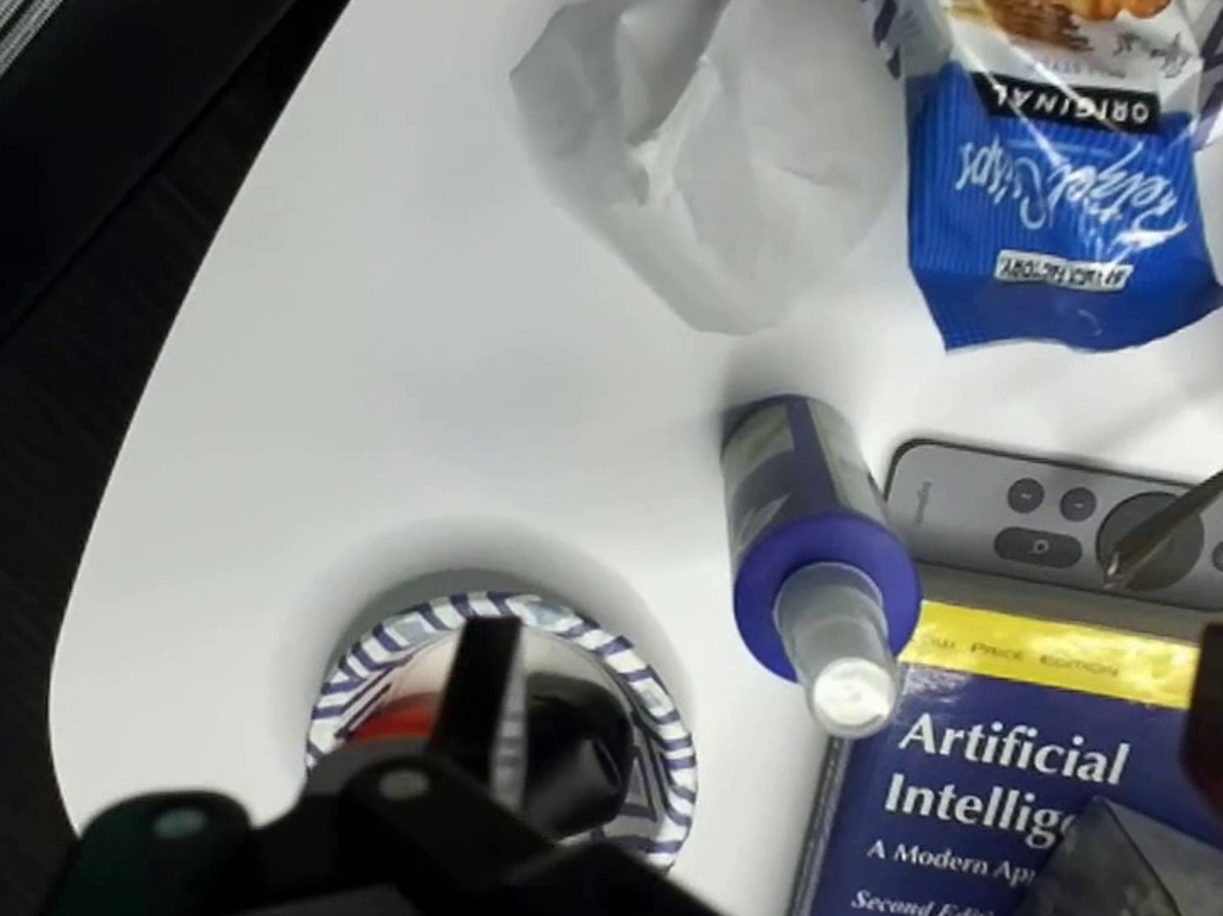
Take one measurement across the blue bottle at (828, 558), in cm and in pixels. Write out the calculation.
Physical span ≈ 4.7 cm
Endpoints: (731, 606), (891, 528)
Span in pixels = √((891 − 731)² + (606 − 528)²) = 178 px
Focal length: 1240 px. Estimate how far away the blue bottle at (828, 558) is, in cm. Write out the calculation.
Distance = focal length × physical span ÷ span in pixels = 1240 × 4.7 ÷ 178 = 32.7 cm
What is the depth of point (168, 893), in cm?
9.9
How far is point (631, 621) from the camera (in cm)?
49.2
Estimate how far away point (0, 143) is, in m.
0.441
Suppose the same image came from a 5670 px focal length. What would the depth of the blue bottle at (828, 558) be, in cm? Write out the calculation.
Distance = focal length × physical span ÷ span in pixels = 5670 × 4.7 ÷ 178 = 149.7 cm
